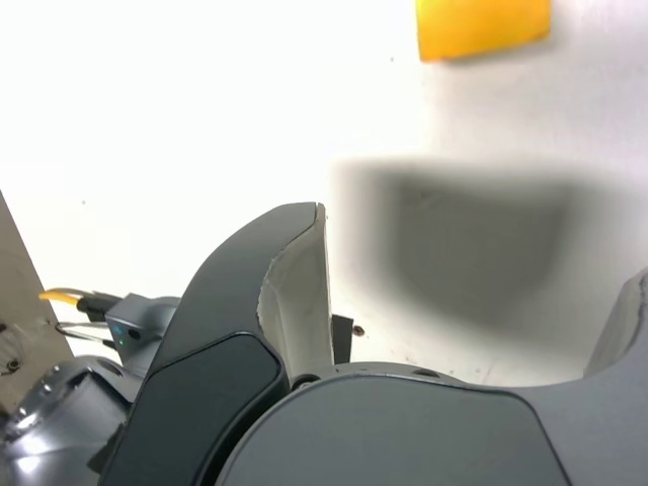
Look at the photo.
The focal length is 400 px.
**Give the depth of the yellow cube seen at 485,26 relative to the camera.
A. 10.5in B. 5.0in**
B. 5.0in

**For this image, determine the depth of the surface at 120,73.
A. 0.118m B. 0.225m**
B. 0.225m

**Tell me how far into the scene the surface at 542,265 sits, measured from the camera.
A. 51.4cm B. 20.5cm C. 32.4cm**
B. 20.5cm

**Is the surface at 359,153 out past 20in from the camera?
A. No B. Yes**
A. No

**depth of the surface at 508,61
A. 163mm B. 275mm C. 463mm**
A. 163mm

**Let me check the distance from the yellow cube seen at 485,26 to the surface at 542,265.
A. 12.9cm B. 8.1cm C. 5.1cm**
A. 12.9cm

